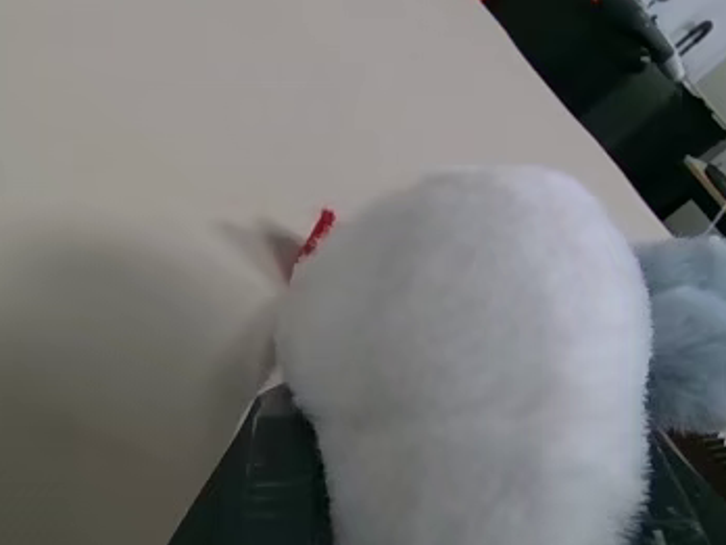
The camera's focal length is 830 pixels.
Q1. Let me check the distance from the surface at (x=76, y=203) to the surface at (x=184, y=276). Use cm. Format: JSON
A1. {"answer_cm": 2.5}

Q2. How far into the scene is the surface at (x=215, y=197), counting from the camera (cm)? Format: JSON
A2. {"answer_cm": 19.3}

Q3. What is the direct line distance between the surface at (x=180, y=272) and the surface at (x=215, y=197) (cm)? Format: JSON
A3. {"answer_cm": 3.4}

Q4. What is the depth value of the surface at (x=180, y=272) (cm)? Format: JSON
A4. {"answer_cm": 16.4}

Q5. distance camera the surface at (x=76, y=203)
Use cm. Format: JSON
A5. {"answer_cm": 15.4}

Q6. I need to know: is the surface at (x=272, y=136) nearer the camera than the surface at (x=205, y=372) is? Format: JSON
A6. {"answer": false}

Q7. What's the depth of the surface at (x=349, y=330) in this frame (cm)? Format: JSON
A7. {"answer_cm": 7.7}

